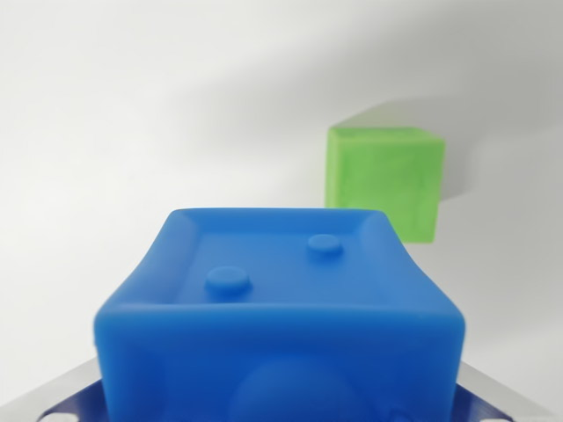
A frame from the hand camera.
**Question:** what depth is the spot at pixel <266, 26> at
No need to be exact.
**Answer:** 25 centimetres

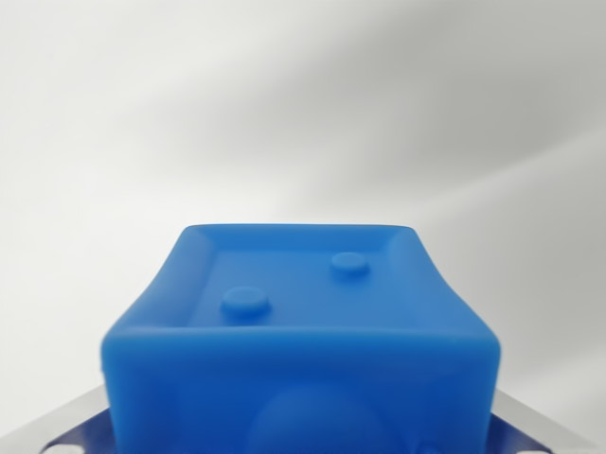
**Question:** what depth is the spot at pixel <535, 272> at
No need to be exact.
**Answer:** 26 centimetres

